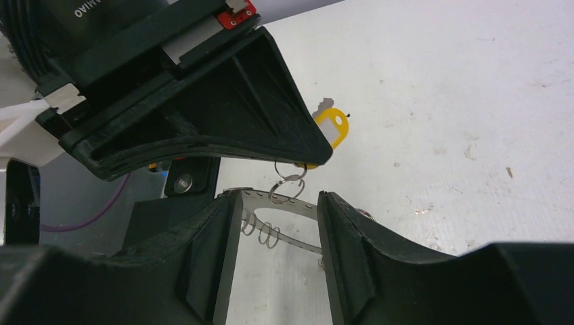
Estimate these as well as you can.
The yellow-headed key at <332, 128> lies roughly 2.4 inches from the fingertips.
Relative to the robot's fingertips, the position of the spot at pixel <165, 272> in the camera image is lower.
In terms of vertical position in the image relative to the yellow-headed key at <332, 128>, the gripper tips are further down.
